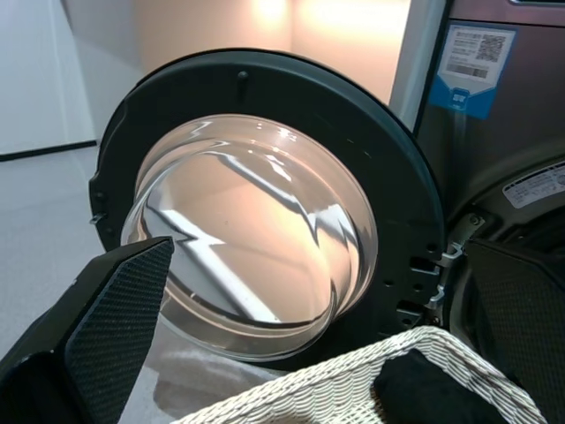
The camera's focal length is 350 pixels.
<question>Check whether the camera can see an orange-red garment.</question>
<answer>no</answer>
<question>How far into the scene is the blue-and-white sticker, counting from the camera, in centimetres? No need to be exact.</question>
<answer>about 30 centimeters</answer>
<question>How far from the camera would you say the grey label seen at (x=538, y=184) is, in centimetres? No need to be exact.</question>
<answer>about 30 centimeters</answer>
